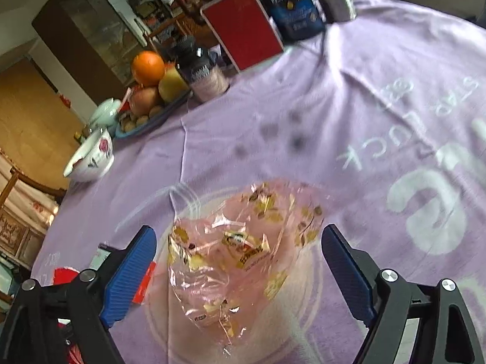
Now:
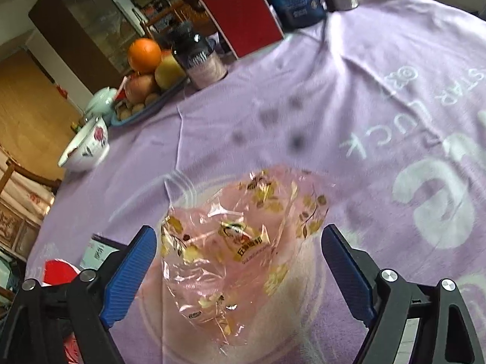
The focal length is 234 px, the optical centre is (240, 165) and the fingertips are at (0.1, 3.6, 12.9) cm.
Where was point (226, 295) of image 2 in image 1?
[229, 299]
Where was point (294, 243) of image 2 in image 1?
[293, 251]
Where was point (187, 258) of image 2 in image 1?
[193, 266]
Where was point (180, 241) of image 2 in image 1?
[186, 250]
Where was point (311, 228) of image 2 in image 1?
[308, 237]
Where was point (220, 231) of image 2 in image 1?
[223, 240]
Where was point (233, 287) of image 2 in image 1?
[236, 292]
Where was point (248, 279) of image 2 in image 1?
[250, 285]
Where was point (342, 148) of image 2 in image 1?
[339, 160]
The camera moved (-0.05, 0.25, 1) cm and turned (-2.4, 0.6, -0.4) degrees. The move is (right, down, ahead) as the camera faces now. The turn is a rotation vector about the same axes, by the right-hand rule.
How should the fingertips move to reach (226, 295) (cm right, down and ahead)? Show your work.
Match in image 1: (229, 299)
Lens distortion: too large to triangulate
Estimated depth ~ 12.3 cm
Right of the camera ~ -0.8 cm
Down from the camera ~ 7.7 cm
From the fingertips = (right, down, depth) - fingertips = (-0.8, 7.7, 12.3) - (0.1, 3.6, 12.9) = (-0.9, 4.1, -0.6) cm
Between the fingers? no
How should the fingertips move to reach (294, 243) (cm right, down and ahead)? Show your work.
Match in image 1: (293, 251)
Lens distortion: small
With the camera's turn undone = (293, 251) rotated by (2.4, -0.6, 0.4) degrees = (289, 240)
Parallax in x = 289 - 294 = -5 px, too small to triangulate
Estimated depth ~ 13.2 cm
Right of the camera ~ 3.3 cm
Down from the camera ~ 4.7 cm
From the fingertips = (right, down, depth) - fingertips = (3.3, 4.7, 13.2) - (0.1, 3.6, 12.9) = (3.2, 1.1, 0.3) cm
Between the fingers? maybe
